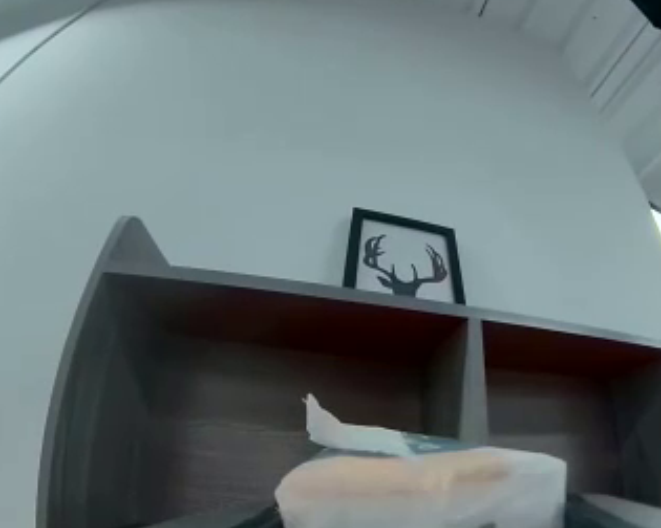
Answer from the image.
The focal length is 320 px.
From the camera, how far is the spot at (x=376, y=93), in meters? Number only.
0.669

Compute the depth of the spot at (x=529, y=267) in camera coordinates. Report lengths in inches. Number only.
17.1

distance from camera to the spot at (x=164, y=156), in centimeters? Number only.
53.0

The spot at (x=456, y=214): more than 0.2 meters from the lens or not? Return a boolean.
True

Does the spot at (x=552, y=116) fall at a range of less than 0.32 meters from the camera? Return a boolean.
False

